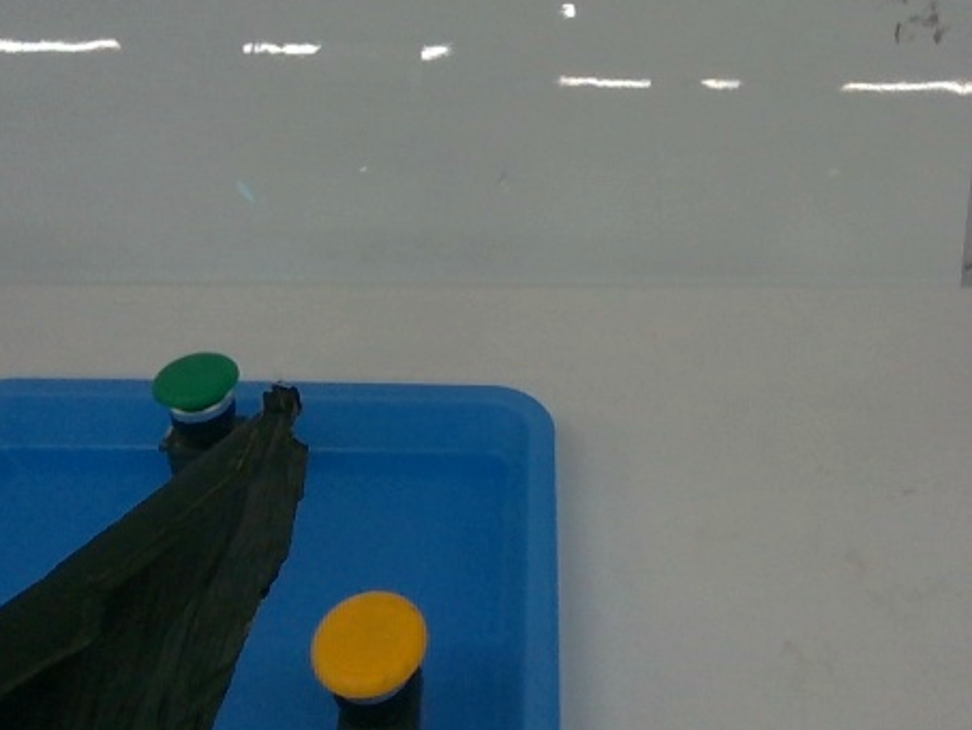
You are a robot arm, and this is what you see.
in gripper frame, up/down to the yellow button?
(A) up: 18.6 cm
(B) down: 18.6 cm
(B)
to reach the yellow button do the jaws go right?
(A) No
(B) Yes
(A)
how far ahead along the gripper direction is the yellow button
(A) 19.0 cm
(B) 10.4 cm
(B)
